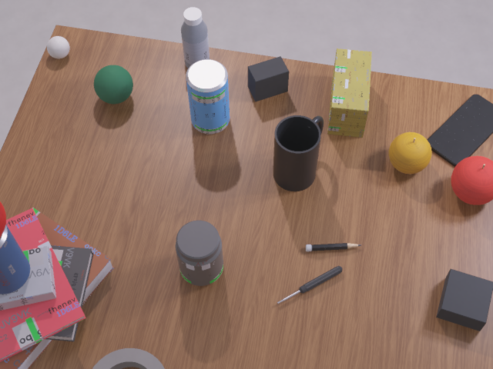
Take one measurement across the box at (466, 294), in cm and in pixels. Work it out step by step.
Physical size ≈ 7.3 cm
Opposite edges: (458, 323), (473, 276)
Apparent size = √((473 − 458)² + (323 − 276)²) = 49 px
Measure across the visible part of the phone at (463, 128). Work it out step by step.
Physical size ≈ 7.0 cm
Opposite edges: (451, 116), (480, 145)
Apparent size = √((480 − 451)² + (145 − 116)²) = 41 px
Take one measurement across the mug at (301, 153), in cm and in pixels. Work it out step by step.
Physical size ≈ 6.8 cm
Opposite edges: (273, 152), (318, 154)
Apparent size = √((318 − 273)² + (154 − 152)²) = 45 px
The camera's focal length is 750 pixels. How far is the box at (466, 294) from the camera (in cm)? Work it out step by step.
Depth = focal length × physical size / apparent size = 750 × 7.3 / 49 = 111.7 cm
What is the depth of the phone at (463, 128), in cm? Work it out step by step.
Depth = focal length × physical size / apparent size = 750 × 7.0 / 41 = 128.0 cm
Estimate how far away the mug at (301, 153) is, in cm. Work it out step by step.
Depth = focal length × physical size / apparent size = 750 × 6.8 / 45 = 113.3 cm
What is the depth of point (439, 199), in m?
1.194
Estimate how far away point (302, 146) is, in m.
1.207
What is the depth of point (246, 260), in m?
1.142
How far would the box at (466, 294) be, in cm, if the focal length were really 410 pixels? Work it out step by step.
Depth = focal length × physical size / apparent size = 410 × 7.3 / 49 = 61.1 cm
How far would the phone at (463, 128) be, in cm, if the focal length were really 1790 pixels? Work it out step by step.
Depth = focal length × physical size / apparent size = 1790 × 7.0 / 41 = 305.6 cm
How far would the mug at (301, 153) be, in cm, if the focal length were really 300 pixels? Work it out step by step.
Depth = focal length × physical size / apparent size = 300 × 6.8 / 45 = 45.3 cm
